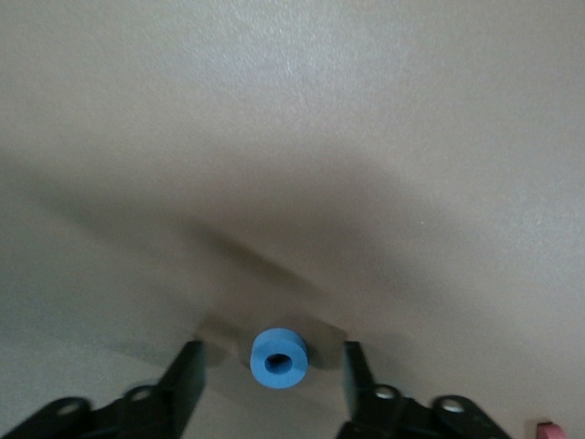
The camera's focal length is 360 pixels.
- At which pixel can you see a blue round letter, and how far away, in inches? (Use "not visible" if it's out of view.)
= column 278, row 356, 6.0 inches
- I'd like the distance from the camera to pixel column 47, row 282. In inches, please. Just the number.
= 5.7
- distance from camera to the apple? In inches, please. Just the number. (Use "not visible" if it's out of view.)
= not visible
